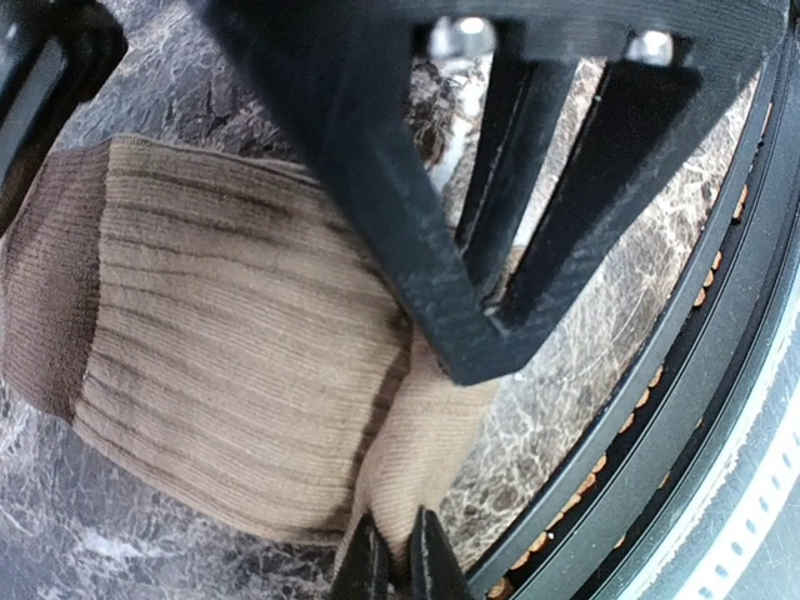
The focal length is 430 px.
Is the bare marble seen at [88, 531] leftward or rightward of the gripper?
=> Left
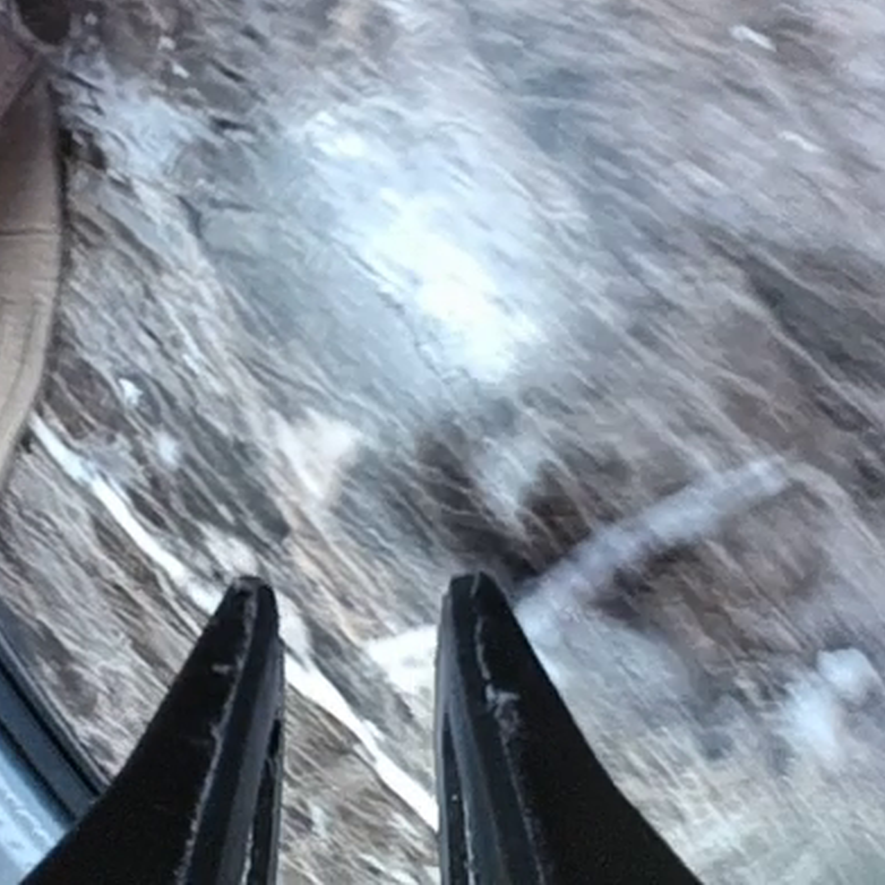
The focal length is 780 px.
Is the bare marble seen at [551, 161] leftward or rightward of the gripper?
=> Right
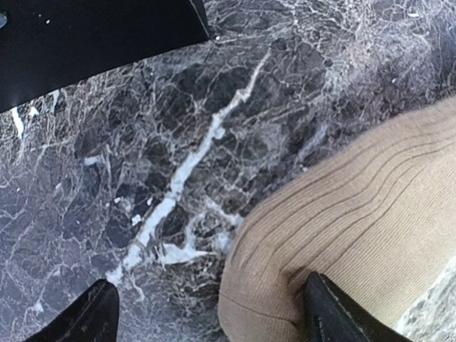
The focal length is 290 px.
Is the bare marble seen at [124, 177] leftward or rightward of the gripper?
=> Left
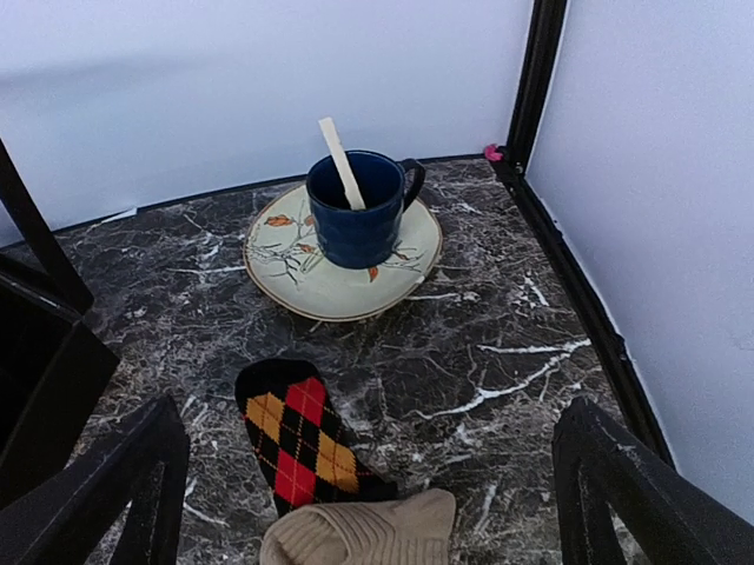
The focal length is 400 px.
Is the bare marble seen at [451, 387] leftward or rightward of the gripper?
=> Right
